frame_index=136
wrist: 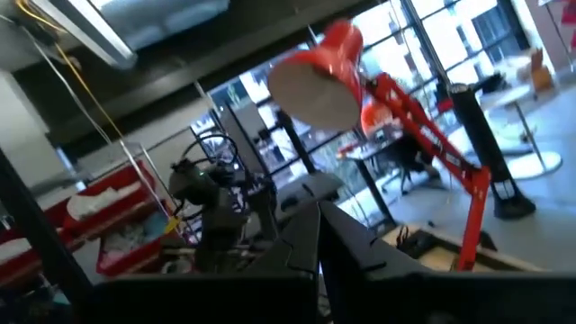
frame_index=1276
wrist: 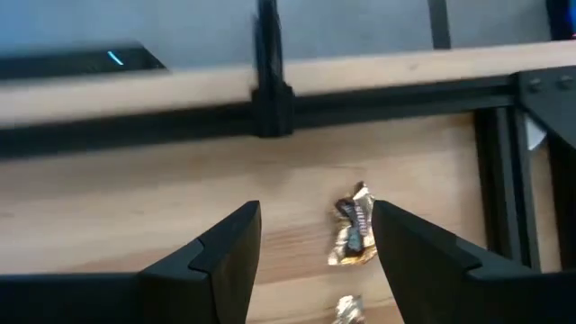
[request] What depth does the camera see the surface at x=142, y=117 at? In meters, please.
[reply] 0.17
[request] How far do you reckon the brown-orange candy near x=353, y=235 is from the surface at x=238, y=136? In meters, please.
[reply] 0.10
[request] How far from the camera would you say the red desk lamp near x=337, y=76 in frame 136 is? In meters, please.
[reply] 0.33
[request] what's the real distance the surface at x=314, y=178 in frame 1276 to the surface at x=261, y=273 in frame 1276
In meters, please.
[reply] 0.07
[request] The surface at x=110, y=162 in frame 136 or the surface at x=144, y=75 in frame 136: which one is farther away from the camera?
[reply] surface at x=144, y=75 in frame 136
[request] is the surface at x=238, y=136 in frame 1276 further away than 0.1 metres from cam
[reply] yes
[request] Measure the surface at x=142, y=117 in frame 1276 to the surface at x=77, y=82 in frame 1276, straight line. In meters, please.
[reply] 0.05
